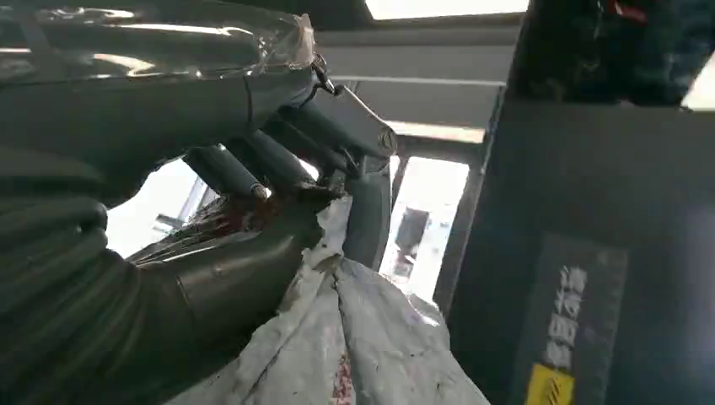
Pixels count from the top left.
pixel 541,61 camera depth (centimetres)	30.8
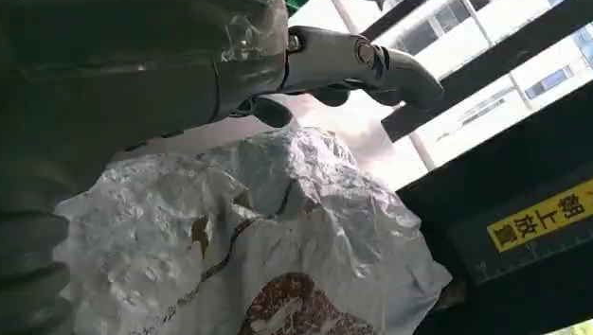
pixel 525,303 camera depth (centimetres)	27.6
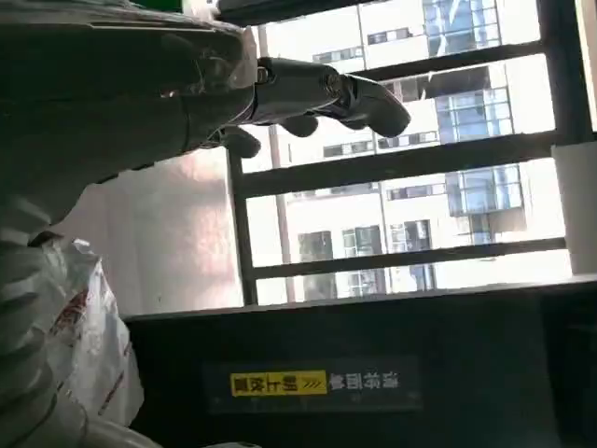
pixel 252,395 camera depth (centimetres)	38.0
